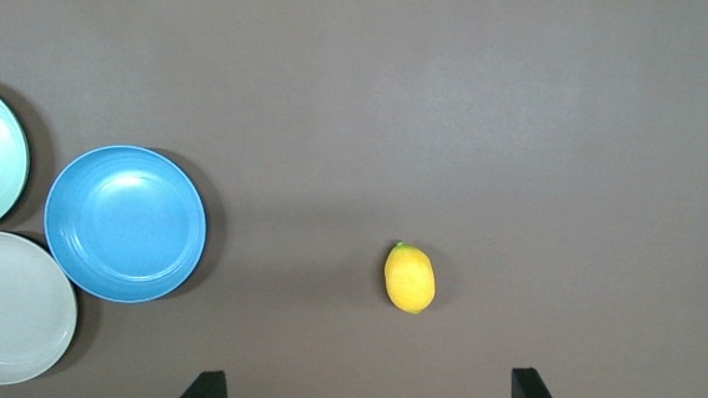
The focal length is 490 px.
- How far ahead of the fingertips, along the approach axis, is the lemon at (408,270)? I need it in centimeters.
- Approx. 39.8 centimeters.
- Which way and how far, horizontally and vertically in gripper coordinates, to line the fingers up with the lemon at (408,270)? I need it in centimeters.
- Move 2.2 centimeters right and 6.9 centimeters down.
